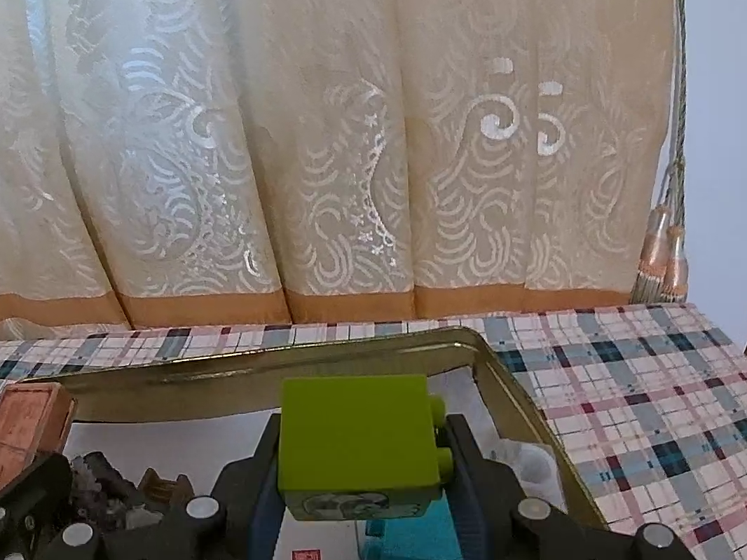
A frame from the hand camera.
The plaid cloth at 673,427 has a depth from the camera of 8.6 in.
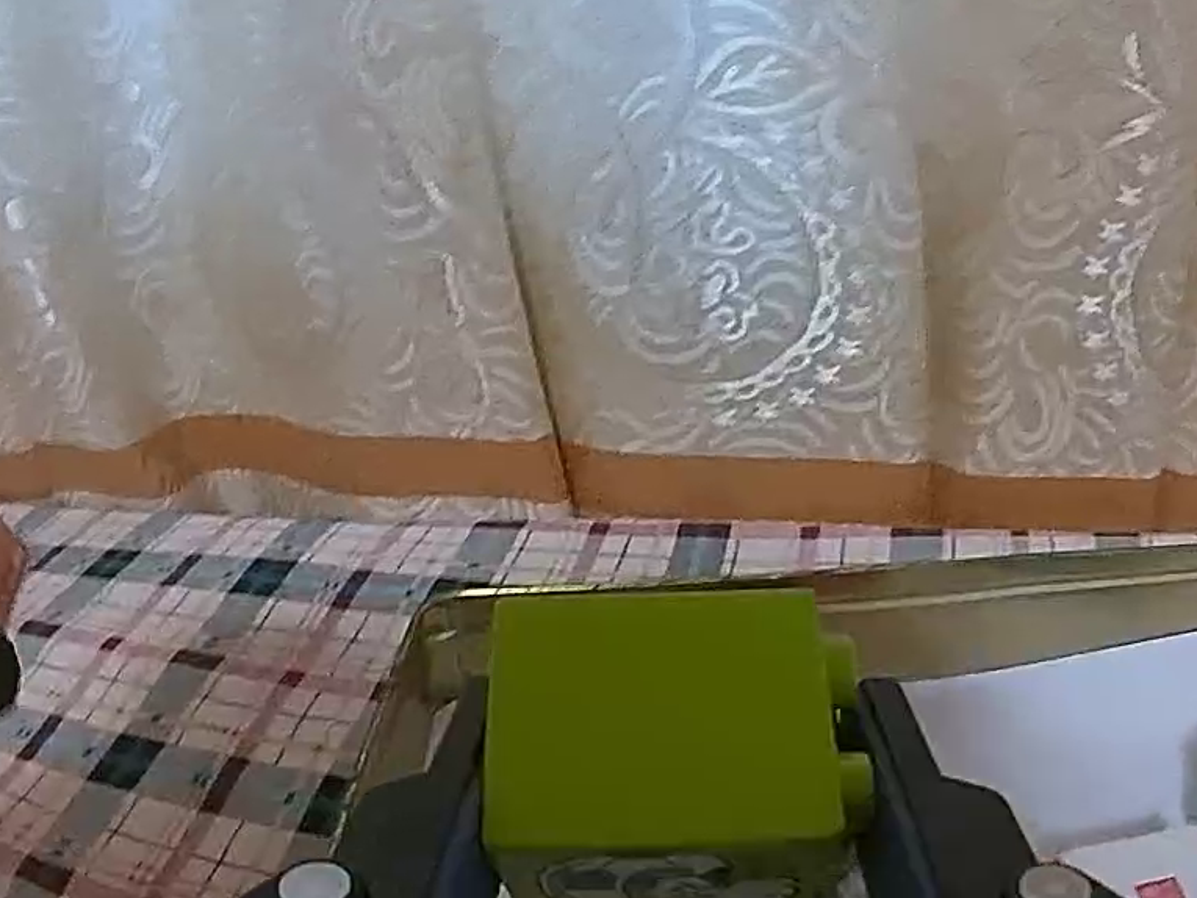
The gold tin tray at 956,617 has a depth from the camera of 11.0 in.
